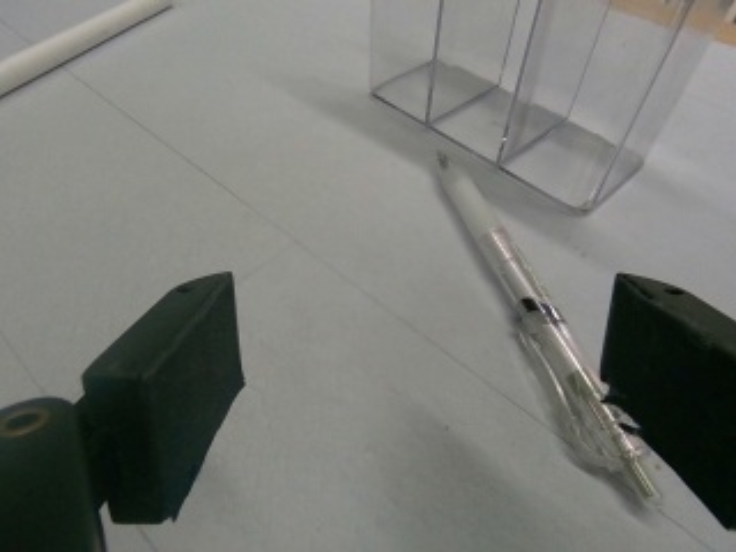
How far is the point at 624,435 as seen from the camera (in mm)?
135

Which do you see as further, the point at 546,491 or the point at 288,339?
the point at 288,339

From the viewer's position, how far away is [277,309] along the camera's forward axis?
0.551 ft

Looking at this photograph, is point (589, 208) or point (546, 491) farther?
point (589, 208)

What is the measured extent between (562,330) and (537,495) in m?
0.050

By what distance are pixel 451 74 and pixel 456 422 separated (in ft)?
0.496

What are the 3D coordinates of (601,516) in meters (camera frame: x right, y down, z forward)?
(0.061, 0.063, 0.128)

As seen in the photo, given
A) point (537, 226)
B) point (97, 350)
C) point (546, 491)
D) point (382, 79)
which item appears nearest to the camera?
point (546, 491)

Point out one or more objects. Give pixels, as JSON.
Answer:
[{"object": "clear pen", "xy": [523, 304]}]

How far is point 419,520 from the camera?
0.126 meters

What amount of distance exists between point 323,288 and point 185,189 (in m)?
0.078

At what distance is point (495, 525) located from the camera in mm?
126

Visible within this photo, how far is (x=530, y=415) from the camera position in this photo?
5.73 inches

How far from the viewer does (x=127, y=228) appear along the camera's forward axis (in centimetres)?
19.1

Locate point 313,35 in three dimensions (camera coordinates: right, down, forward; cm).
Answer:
(-3.2, -14.2, 29.5)

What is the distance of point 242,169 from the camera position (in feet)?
0.705

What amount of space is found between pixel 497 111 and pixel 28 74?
0.233 metres

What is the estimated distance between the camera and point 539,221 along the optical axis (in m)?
0.199
